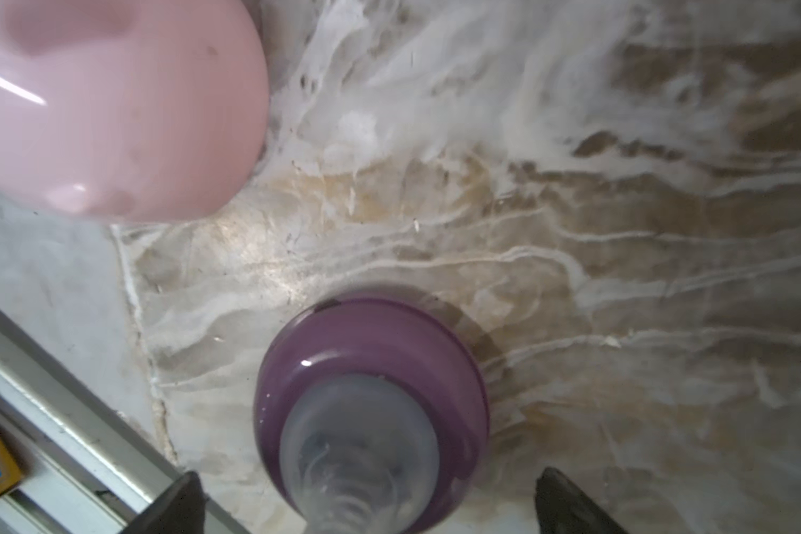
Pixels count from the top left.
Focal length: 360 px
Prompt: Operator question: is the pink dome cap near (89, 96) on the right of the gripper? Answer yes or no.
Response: no

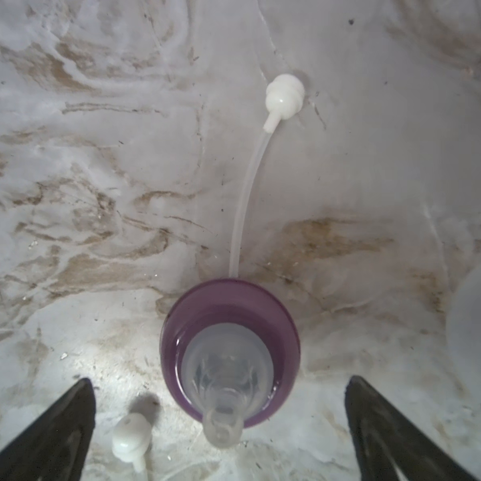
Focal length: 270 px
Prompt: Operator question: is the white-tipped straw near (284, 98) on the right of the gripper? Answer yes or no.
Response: yes

